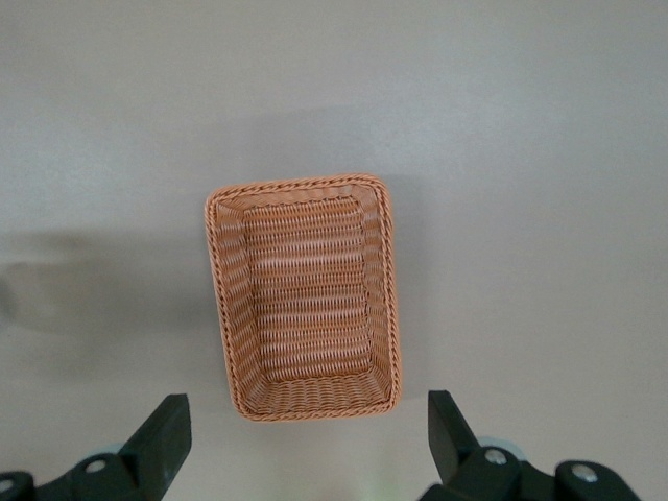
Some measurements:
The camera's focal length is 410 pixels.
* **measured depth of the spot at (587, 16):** 0.53 metres
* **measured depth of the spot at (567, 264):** 0.59 metres
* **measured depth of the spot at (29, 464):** 0.66 metres
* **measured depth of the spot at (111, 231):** 0.60 metres
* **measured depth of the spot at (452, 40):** 0.54 metres
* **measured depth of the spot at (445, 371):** 0.62 metres
